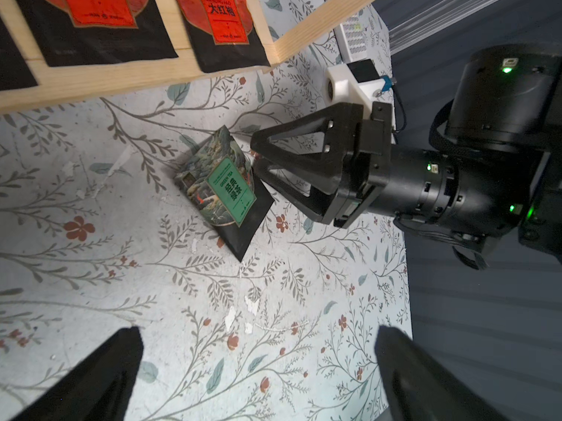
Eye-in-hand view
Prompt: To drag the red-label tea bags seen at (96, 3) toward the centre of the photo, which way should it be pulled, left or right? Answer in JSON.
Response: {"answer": "right"}

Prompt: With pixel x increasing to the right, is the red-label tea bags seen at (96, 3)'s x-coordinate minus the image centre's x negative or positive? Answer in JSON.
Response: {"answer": "negative"}

